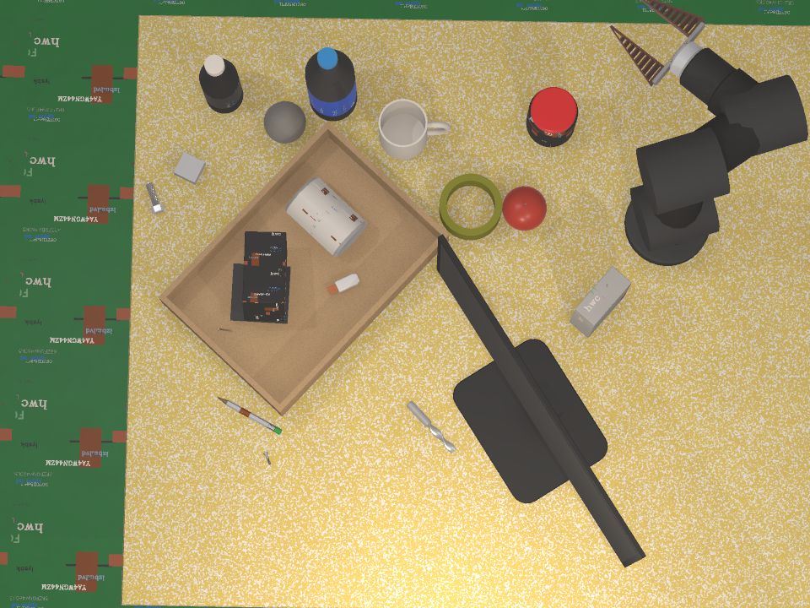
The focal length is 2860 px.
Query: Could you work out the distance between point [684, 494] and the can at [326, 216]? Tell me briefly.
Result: Around 0.71 m, point to point.
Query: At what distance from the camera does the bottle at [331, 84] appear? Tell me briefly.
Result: I'd estimate 4.32 m.
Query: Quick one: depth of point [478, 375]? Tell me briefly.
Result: That's 4.47 m.
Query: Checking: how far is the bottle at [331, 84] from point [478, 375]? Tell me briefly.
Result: 0.52 m or so.
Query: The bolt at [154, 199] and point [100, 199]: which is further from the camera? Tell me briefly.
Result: Point [100, 199].
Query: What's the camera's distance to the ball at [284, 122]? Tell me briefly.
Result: About 4.47 m.
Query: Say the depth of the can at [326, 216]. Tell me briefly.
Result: About 4.44 m.
